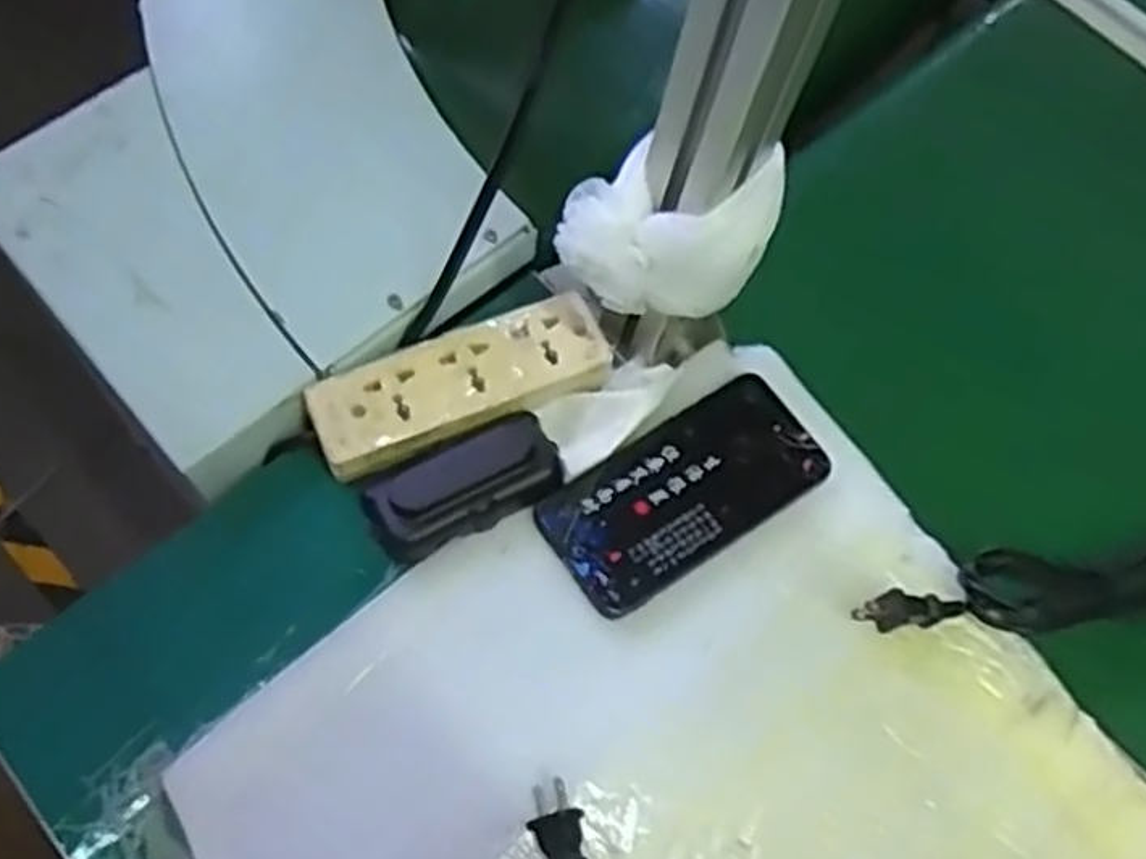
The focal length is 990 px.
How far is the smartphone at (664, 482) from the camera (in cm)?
53.4
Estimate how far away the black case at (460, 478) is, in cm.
52.5
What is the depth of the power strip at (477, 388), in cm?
55.0
